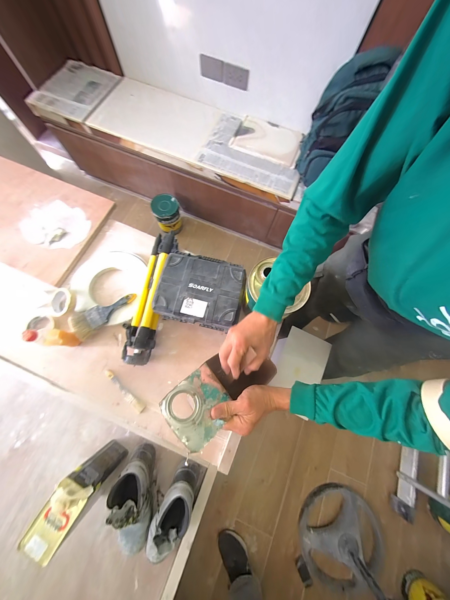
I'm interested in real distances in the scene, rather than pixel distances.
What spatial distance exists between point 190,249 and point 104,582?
1.49 m

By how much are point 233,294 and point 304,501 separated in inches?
47.39

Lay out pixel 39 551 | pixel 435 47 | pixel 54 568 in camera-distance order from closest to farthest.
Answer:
pixel 435 47 < pixel 39 551 < pixel 54 568

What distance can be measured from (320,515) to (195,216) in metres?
1.88

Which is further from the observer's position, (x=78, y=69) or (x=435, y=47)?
(x=78, y=69)

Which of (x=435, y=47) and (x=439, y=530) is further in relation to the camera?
(x=439, y=530)

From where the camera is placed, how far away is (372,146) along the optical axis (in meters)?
0.23

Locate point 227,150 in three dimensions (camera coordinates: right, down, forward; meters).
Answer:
(0.014, -0.777, 0.999)

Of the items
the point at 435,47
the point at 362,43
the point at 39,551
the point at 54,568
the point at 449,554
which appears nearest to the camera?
the point at 435,47

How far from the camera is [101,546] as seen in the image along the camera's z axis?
664 millimetres

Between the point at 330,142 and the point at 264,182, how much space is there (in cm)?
29.9

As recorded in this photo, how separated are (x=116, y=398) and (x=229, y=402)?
0.48 meters

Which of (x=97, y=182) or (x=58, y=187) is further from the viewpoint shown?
(x=97, y=182)

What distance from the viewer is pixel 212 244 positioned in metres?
1.38

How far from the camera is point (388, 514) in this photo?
3.368 ft

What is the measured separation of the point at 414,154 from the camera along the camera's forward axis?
20.8 cm

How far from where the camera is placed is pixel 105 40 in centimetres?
95.9

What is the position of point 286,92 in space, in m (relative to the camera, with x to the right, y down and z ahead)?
(0.326, -1.095, 1.016)

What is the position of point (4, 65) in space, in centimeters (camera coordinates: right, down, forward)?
(-108.7, -115.5, 94.7)

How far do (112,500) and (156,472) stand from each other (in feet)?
0.49

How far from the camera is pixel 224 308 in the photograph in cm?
57.8

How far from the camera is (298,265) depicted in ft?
1.09

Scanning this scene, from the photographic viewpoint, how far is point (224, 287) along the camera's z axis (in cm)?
59.4
